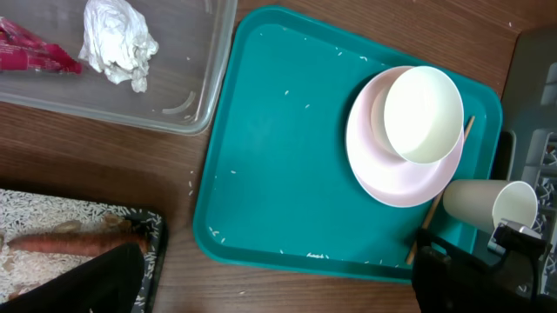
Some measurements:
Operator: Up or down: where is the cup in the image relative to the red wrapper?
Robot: down
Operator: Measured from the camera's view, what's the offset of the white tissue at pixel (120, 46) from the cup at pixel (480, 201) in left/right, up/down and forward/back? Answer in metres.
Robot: 0.401 to the left; 0.157 up; 0.099 back
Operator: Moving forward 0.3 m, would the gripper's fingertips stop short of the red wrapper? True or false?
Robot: false
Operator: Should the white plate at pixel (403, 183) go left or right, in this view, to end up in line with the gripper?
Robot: left
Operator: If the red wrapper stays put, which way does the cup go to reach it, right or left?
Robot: left
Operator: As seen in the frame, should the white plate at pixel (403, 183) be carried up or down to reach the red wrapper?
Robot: up
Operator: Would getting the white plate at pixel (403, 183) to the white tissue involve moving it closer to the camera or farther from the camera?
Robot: closer
